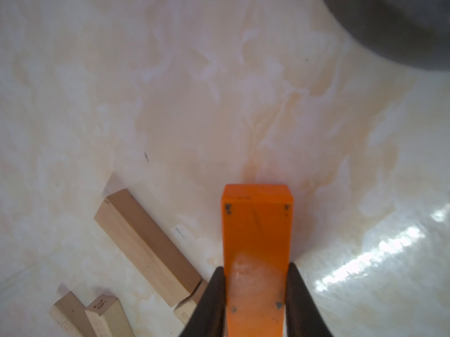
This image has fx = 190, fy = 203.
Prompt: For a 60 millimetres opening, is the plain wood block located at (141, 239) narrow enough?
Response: Yes

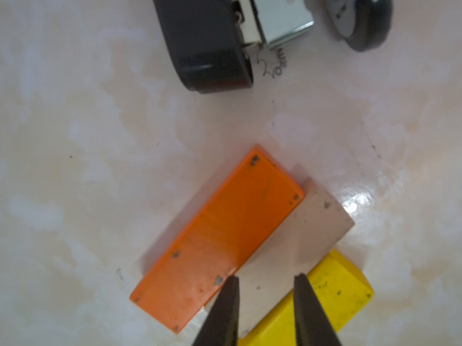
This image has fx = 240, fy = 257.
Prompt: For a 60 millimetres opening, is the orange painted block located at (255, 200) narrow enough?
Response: Yes

